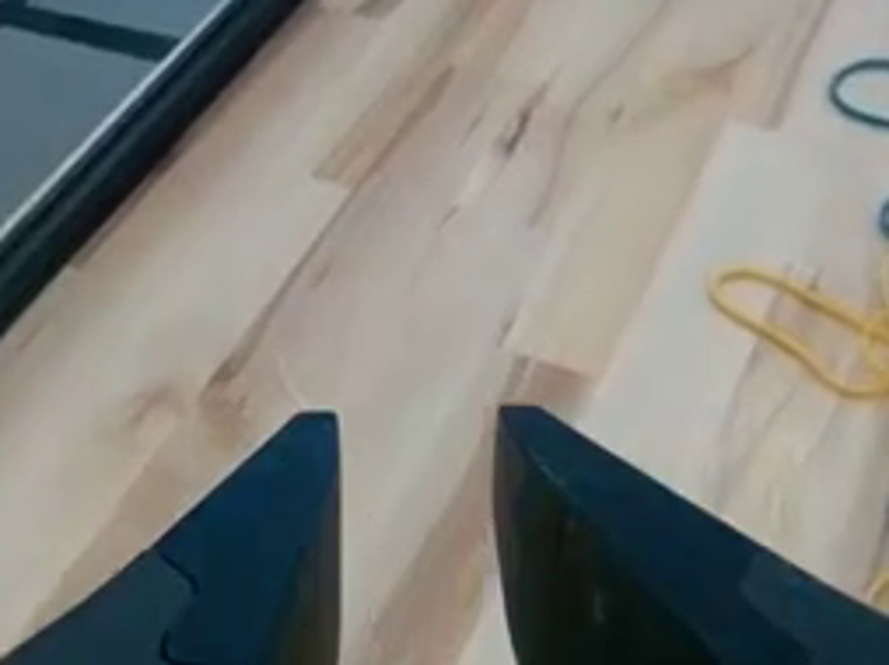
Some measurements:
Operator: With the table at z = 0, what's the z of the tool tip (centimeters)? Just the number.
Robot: 23.7
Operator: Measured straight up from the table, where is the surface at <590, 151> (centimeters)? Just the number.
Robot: 0.0
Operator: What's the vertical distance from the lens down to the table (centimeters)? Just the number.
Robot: 33.0
